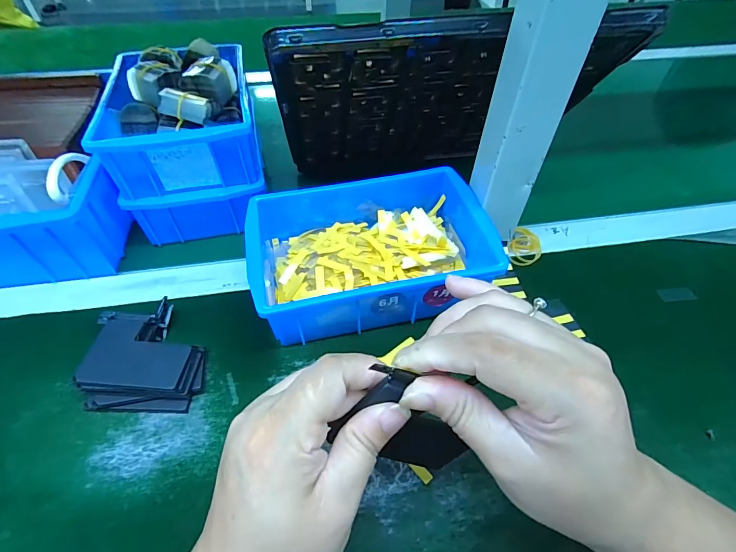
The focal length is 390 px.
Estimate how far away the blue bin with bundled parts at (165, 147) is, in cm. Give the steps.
Edges: (81, 142), (258, 142)
Actual size ≈ 17.8 cm
Size in pixels = 258 - 81 = 177 px
Distance from the camera = focal length × actual size / size in pixels = 390 × 17.8 / 177 = 39.2 cm
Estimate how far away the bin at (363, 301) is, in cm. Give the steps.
Edges: (247, 280), (497, 230)
Actual size ≈ 23.2 cm
Size in pixels = √((497 - 247)² + (280 - 230)²) = 255 px
Distance from the camera = focal length × actual size / size in pixels = 390 × 23.2 / 255 = 35.5 cm
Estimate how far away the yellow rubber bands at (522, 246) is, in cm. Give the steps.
Edges: (523, 227), (523, 266)
Actual size ≈ 4.0 cm
Size in pixels = 266 - 227 = 39 px
Distance from the camera = focal length × actual size / size in pixels = 390 × 4.0 / 39 = 40.0 cm
